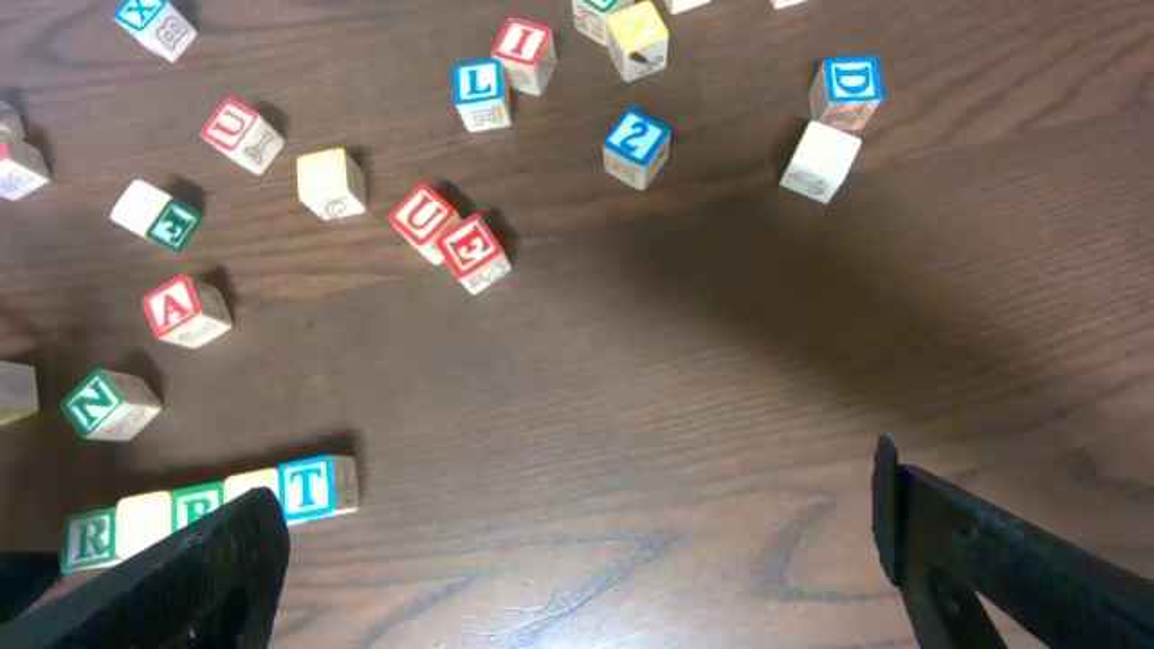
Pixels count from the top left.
Q: State which way the blue-lettered cube at (848,92) must move sideways for it to be horizontally centred in the photo.
A: left
Q: In the frame, which way do you look from the blue-lettered cube at (848,92) to find the red-lettered cube at (471,249): down or up?
A: down
Q: Getting the blue-lettered cube at (848,92) to the pale yellow-faced cube at (330,179) means moving it which way on screen, right or left?
A: left
Q: The red-lettered cube at (471,249) stays where it is. Does the blue-lettered cube at (848,92) need to be moved left or right to reach it?
A: left
Q: Based on the photo, is the red-lettered cube at (471,249) too wide to grip with fingers that open to 65mm?
A: no
